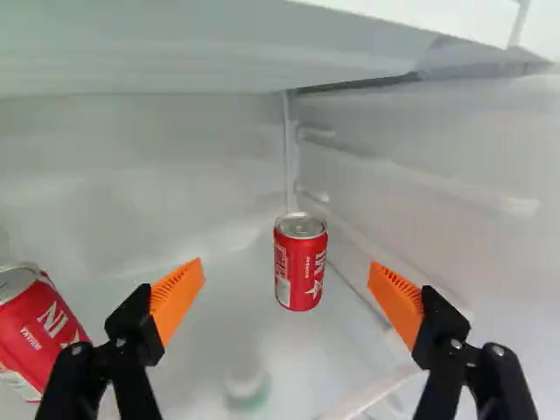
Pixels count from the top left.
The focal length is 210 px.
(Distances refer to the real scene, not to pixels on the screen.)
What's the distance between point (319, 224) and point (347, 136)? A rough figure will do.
0.10 m
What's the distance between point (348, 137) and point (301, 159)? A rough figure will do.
0.11 m
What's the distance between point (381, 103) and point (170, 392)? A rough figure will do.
0.32 m
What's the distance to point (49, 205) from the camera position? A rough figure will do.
0.24 m
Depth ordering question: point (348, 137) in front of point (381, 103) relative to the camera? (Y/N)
N
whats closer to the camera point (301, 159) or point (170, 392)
point (170, 392)
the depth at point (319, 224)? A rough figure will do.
0.22 m
